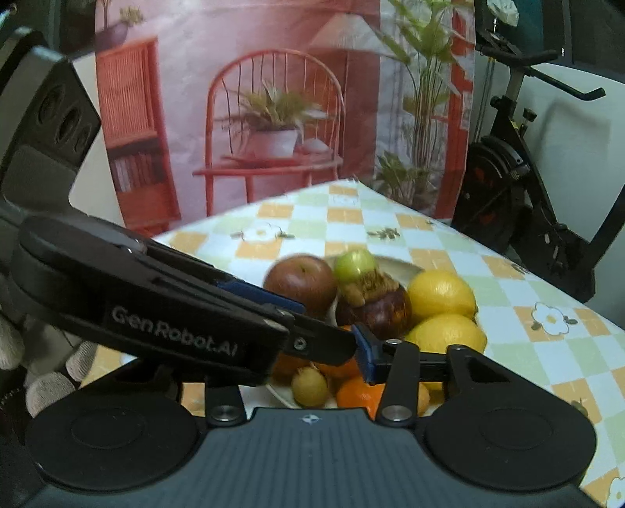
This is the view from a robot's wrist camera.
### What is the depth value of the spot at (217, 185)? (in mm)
823 mm

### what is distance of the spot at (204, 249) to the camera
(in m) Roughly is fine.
0.36 m

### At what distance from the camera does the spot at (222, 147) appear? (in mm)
764 mm

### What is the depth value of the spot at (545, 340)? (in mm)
216 mm

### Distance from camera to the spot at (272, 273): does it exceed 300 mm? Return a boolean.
false

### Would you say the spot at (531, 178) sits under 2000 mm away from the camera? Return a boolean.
true

